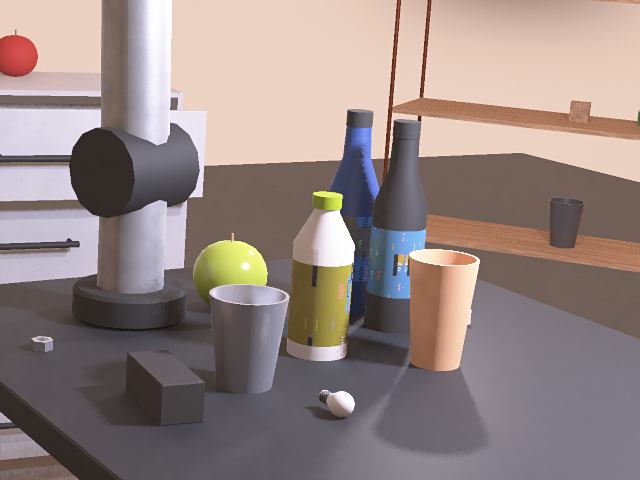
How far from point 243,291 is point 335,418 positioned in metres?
0.166

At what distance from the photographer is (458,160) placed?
727.5 centimetres

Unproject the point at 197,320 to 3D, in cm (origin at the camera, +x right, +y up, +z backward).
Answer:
(-13.4, -8.8, -151.7)

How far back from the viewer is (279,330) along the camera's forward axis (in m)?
1.289

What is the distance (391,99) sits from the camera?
282.2 cm

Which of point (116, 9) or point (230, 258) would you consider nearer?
point (116, 9)

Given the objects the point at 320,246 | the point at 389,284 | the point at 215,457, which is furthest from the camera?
the point at 389,284

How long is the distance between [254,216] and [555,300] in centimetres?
145.2

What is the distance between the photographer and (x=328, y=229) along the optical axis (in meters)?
1.385

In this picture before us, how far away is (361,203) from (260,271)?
136mm

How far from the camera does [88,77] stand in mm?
2642

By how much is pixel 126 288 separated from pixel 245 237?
3.657m

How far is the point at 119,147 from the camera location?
141.9 centimetres

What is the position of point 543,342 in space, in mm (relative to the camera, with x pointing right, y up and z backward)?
(247, -113, -1527)

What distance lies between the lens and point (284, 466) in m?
1.123

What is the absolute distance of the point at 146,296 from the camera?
4.814ft

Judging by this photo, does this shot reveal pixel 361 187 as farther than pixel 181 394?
Yes
